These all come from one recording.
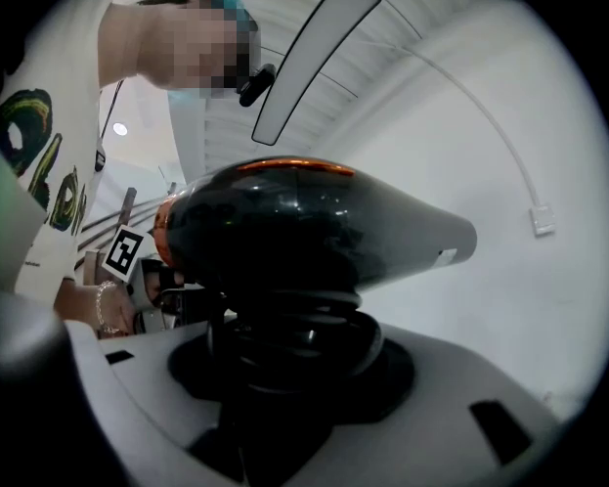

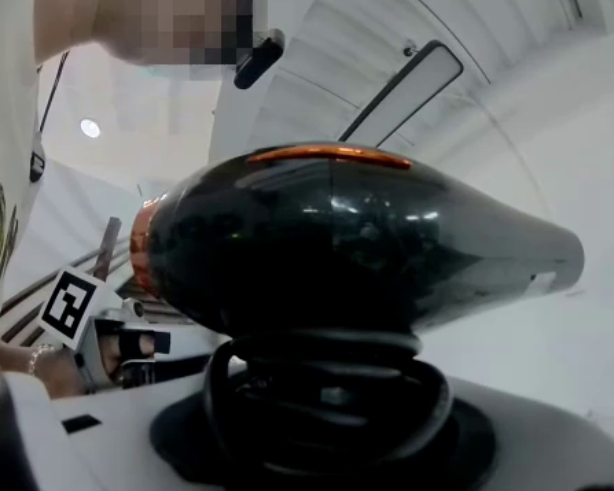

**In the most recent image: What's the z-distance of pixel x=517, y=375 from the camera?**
535 mm

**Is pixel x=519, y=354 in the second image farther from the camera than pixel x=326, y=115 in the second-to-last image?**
no

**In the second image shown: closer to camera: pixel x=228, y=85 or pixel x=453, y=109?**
pixel x=228, y=85

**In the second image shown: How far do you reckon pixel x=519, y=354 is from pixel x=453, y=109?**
1533 mm

